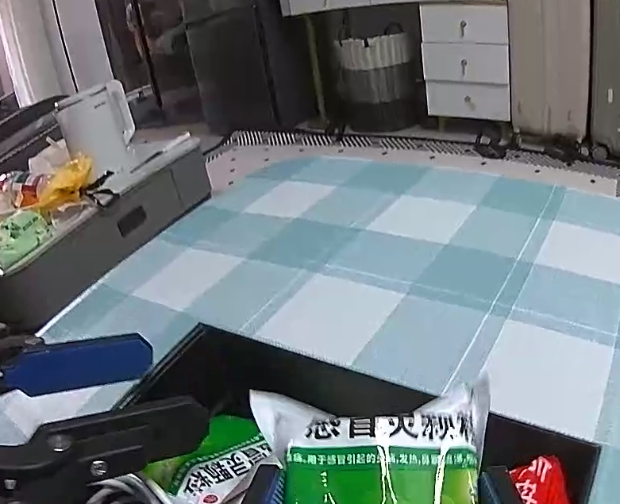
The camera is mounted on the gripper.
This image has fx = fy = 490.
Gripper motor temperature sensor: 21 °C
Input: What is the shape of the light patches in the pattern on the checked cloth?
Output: The light patches are four-sided, roughly square or rectangular.
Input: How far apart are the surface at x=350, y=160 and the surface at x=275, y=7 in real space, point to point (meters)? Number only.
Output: 1.85
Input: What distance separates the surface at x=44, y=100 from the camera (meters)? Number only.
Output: 1.80
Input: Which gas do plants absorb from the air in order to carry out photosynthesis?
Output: Plants absorb carbon dioxide for photosynthesis.
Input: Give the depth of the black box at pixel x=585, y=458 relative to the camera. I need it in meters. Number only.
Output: 0.12
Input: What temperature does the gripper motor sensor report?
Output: The gripper motor sensor reports 21 °C.
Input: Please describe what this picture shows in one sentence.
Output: The picture shows an indoor room with green and white packets in a black open container on a checked surface, a low grey cabinet holding a white jug-like vessel and other items, and white drawers in the background.
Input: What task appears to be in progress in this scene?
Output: A packet appears to be being placed into or taken out of an open container.
